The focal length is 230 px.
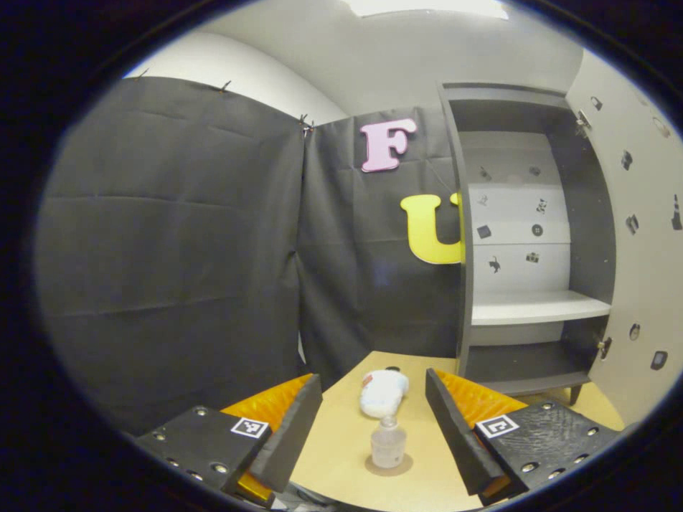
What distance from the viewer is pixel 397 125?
0.967m

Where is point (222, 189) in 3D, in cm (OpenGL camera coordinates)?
(-51.6, 31.7, -85.2)

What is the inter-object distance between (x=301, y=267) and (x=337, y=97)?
7.948ft

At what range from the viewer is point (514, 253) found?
57.3cm

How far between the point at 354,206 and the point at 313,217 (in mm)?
216

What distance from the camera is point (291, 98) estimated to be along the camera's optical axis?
1.619 metres

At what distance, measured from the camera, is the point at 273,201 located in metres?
1.044

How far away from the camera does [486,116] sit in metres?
0.460

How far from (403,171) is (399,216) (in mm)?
246

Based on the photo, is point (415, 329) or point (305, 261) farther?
point (305, 261)

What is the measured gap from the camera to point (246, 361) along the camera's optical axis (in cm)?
81.9

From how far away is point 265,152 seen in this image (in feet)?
3.351

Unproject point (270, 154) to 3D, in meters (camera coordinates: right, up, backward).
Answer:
(-0.386, 0.590, -1.044)

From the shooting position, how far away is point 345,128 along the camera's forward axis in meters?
1.098

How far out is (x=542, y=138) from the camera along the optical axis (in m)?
0.476

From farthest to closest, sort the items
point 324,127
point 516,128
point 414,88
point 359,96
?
1. point 359,96
2. point 414,88
3. point 324,127
4. point 516,128

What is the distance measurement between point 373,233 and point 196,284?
2.497 ft

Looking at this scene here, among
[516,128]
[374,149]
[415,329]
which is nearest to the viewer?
[516,128]

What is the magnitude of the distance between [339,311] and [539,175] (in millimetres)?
1052

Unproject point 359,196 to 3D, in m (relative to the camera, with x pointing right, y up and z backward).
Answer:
(0.076, 0.309, -1.021)

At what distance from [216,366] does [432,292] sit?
3.103ft

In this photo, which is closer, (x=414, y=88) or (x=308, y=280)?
(x=308, y=280)

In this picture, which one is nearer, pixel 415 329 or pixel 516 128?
pixel 516 128
